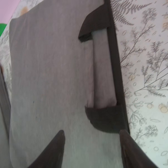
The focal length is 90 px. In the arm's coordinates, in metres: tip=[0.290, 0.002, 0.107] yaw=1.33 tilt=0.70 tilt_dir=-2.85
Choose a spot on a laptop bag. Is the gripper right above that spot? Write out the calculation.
Laptop bag: at (48, 73)
Going straight down, the gripper lands at: (106, 123)
Gap right in the picture ≈ -0.123 m
Gap up in the picture ≈ 0.083 m
Picture right, in the arm's axes = (cos(yaw), sin(yaw)) = (cos(1.33), sin(1.33)) = (0.238, 0.971)
Picture up, in the arm's axes = (-sin(yaw), cos(yaw)) = (-0.971, 0.238)
Move = gap right × picture right + gap up × picture up = -0.123 × (0.238, 0.971) + 0.083 × (-0.971, 0.238) = (-0.110, -0.100) m
New position = tip + move = (0.290, 0.002) + (-0.110, -0.100) = (0.180, -0.098) m
Length of the move = √((-0.110)² + (-0.100)²) = 0.149 m
Lined up (within 0.02 m)? 0.149 ≥ 0.02, so no
